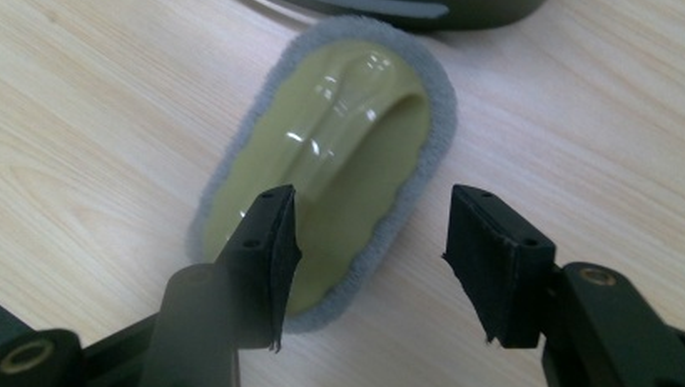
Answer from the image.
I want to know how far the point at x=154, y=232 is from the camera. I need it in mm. Approx. 183 millimetres
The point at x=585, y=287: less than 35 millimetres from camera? No
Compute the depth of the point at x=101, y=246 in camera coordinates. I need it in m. Approx. 0.187 metres
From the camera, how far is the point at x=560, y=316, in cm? Approx. 6.9 centimetres
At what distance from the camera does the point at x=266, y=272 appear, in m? Approx. 0.072 metres
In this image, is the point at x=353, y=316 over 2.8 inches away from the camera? Yes
